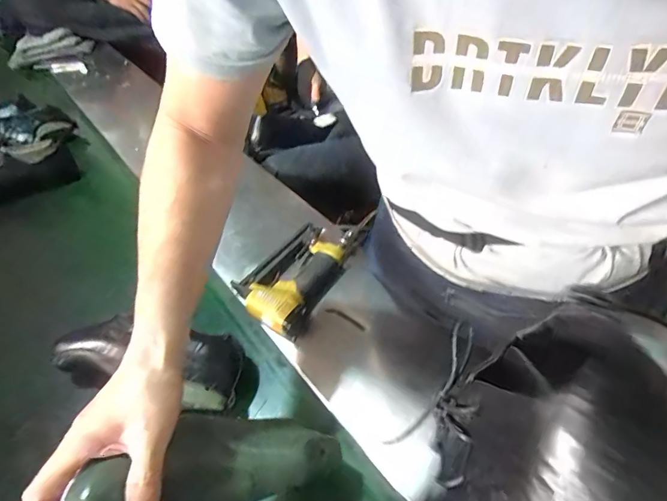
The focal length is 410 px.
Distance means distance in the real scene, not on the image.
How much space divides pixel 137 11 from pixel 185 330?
1.814 metres

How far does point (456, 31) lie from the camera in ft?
0.734

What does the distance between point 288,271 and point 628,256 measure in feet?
1.519

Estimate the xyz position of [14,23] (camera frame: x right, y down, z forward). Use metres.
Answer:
(-1.336, -0.949, 1.704)

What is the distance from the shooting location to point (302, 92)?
1162 millimetres

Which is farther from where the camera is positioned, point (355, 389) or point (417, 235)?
point (355, 389)

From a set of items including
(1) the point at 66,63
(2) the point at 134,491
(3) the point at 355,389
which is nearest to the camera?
(2) the point at 134,491

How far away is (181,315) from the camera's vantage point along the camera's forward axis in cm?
35.4

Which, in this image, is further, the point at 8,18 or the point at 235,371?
the point at 8,18

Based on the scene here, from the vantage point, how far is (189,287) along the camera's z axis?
14.33 inches

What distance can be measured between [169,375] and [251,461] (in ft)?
0.393

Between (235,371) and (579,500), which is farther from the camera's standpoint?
(235,371)

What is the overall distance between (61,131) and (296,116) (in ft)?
2.215

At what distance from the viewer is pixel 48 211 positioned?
3.375 ft

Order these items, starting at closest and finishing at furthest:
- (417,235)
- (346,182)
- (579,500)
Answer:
(579,500) < (417,235) < (346,182)

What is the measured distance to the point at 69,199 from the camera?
1.080 metres

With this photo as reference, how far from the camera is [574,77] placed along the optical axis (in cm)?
21.7

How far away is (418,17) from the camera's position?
8.84 inches

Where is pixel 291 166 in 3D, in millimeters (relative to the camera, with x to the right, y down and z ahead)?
(-96, -192, 935)

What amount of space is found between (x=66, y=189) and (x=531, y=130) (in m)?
1.146

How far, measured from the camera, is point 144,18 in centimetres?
168.6

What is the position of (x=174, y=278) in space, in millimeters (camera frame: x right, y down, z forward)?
(-137, 24, 349)

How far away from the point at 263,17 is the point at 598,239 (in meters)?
0.303
